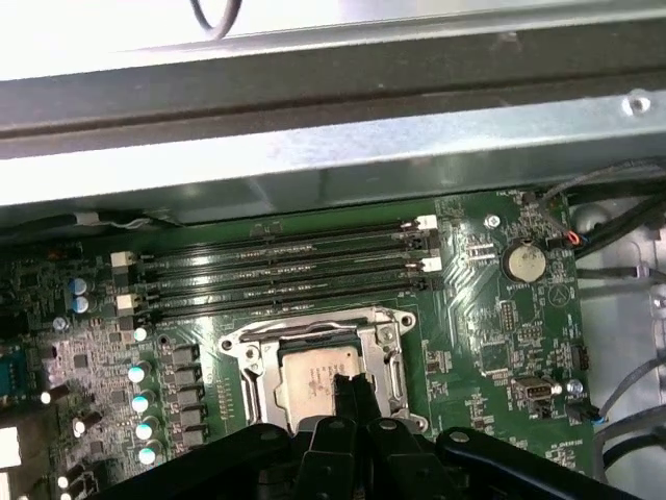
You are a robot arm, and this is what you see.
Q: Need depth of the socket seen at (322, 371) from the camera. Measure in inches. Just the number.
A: 8.3
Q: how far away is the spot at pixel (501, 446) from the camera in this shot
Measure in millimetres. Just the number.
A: 106
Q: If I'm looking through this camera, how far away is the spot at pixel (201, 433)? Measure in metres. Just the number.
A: 0.210
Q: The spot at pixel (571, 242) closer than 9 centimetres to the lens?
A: No
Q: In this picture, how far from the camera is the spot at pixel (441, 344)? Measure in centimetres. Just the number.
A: 22.1
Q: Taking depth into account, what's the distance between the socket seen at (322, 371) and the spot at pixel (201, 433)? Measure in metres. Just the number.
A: 0.070
